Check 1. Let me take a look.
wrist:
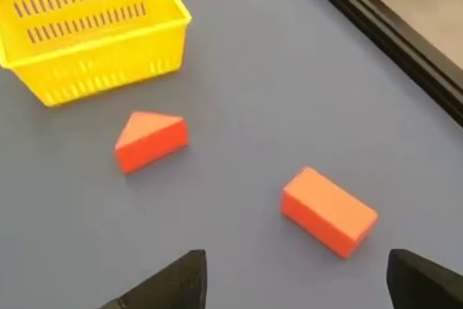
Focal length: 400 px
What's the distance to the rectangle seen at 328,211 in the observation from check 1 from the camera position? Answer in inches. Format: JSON {"result_in": 10.4}
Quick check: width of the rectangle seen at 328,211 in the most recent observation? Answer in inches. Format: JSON {"result_in": 1.5}
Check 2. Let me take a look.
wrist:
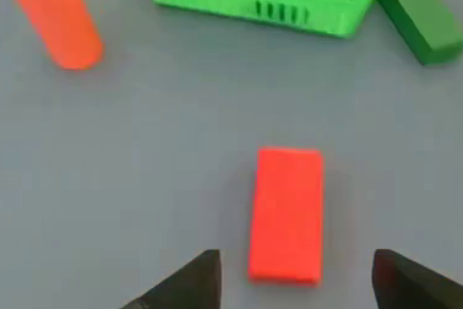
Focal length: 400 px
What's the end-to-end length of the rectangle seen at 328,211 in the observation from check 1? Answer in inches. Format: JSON {"result_in": 2.5}
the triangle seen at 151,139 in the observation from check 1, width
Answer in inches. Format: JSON {"result_in": 2.1}
